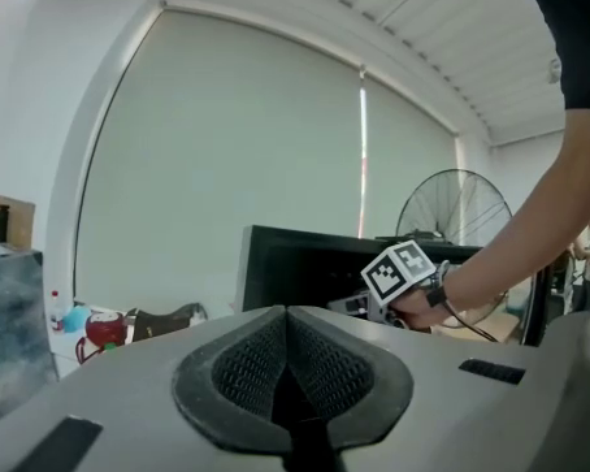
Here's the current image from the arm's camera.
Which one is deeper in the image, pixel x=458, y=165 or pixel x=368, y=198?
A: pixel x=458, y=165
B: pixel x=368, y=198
A: pixel x=458, y=165
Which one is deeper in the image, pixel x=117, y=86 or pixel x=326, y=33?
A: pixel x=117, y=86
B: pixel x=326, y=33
B: pixel x=326, y=33
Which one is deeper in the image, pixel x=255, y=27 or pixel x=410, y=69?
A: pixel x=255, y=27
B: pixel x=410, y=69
B: pixel x=410, y=69
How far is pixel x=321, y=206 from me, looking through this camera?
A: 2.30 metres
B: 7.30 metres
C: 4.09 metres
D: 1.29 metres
D: 1.29 metres
